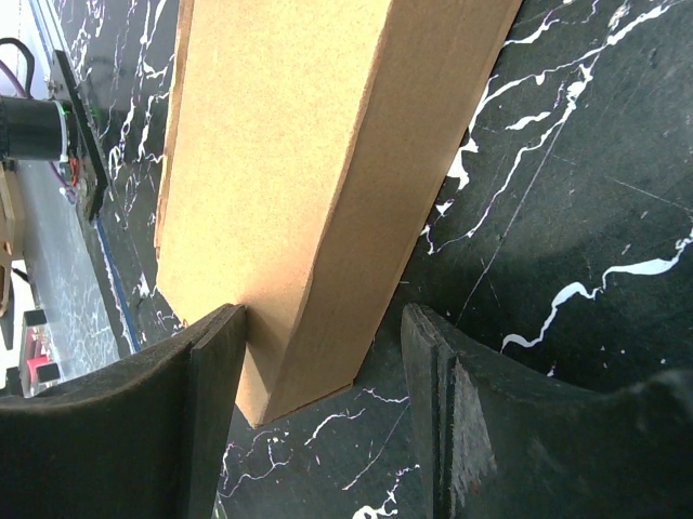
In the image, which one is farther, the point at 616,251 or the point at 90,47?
the point at 90,47

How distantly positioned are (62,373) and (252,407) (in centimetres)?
71.9

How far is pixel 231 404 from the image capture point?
128mm

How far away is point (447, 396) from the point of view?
9.3 cm

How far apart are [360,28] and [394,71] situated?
0.013m

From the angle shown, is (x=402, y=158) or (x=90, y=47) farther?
(x=90, y=47)

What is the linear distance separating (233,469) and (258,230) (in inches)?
8.21

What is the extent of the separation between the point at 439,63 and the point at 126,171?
1.079 ft

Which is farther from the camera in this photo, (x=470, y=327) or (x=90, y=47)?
(x=90, y=47)

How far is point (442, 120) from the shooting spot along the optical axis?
0.410ft

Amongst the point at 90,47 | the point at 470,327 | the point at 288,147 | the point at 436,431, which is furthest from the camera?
the point at 90,47

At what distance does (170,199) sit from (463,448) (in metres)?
0.147

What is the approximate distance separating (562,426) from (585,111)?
0.304 ft

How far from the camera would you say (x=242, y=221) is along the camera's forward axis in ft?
0.464

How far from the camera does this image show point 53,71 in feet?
1.576

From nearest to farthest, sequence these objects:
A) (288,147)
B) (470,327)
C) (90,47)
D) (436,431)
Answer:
(436,431) → (288,147) → (470,327) → (90,47)

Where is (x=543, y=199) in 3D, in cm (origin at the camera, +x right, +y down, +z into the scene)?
(5.6, -1.8, 12.1)

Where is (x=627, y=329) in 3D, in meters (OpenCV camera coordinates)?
(0.072, 0.017, 0.109)

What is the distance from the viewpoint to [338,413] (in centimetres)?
19.5

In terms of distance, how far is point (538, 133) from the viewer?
0.392ft

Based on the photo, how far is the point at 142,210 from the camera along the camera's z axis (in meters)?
0.345

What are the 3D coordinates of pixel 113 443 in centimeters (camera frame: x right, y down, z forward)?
(-3.4, 2.6, 6.2)

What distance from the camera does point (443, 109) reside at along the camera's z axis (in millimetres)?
123
